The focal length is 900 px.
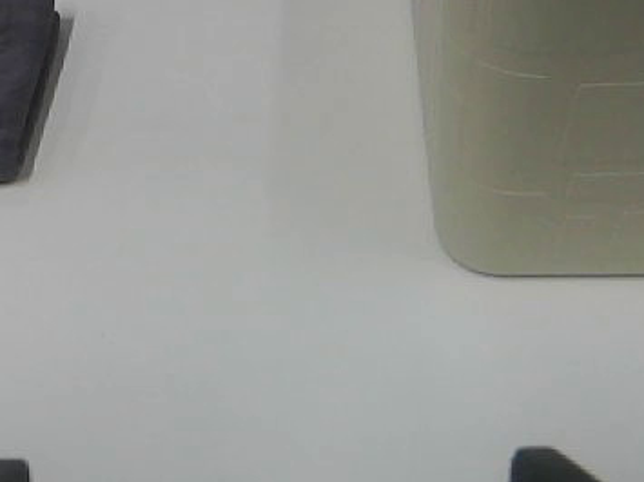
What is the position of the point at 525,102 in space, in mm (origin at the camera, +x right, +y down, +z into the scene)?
(81, -55, 375)

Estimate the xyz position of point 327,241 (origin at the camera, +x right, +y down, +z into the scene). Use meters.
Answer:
(0.003, 0.001, 0.485)

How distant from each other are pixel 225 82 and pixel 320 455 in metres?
0.272

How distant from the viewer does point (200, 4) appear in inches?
25.02

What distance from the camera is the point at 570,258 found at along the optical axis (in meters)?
0.449

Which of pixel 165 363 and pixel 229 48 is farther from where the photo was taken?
pixel 229 48

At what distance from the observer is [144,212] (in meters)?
0.499

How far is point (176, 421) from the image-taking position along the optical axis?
408 millimetres

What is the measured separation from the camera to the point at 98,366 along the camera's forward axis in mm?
429

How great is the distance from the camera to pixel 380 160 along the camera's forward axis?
528mm

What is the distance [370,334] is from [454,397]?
0.052 metres

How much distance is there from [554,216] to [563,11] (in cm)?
11.4

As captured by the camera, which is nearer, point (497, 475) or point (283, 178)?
point (497, 475)

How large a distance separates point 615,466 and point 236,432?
164 mm

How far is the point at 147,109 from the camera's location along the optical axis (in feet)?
1.836

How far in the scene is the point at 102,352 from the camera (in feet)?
1.426

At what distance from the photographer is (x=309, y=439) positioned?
1.323 ft

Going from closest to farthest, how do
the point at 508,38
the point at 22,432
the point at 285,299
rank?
the point at 508,38 → the point at 22,432 → the point at 285,299

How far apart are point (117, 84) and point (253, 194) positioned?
0.444 feet

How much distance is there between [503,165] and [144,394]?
193mm

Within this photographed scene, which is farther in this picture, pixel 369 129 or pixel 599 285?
pixel 369 129

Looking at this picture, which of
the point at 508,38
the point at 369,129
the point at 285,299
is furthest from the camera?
the point at 369,129

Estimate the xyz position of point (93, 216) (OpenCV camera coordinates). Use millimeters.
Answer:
(-127, -14, 498)
